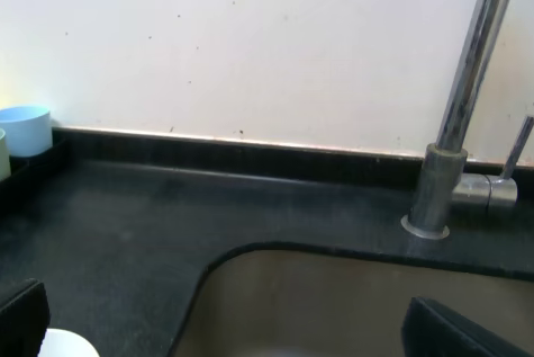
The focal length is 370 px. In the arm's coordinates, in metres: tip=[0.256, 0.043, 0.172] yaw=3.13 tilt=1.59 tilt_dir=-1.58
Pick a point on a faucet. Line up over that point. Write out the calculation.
Faucet: pixel (452, 121)
Spot straight below the gripper: below the image
Error right in the image ~ 0.208 m
Error up in the image ~ 0.264 m
Image right, in the arm's axes = (cos(yaw), sin(yaw)) = (cos(3.13), sin(3.13)) = (-1.000, 0.012)
Image up, in the arm's axes = (-sin(yaw), cos(yaw)) = (-0.012, -1.000)
Move = error right * image right + error up * image up = 0.208 * (-1.000, 0.012) + 0.264 * (-0.012, -1.000) = (-0.211, -0.262) m
Target = tip + move = (0.256, 0.043) + (-0.211, -0.262) = (0.045, -0.219) m
Length of the move = sqrt((-0.211)**2 + (-0.262)**2) = 0.336 m
Lined up to begin with (within 0.02 m)? 0.336 >= 0.02, so no
